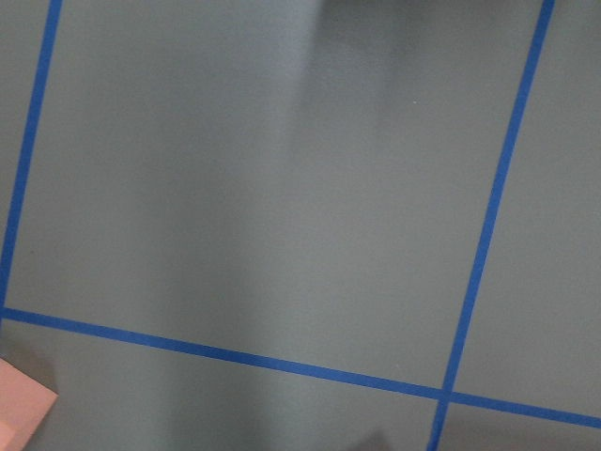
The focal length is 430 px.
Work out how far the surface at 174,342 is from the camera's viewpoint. Around 38.1 cm.
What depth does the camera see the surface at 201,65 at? Around 36.4 cm.
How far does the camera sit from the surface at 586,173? Around 38.0 cm.
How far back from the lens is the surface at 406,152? Around 37.5 cm.
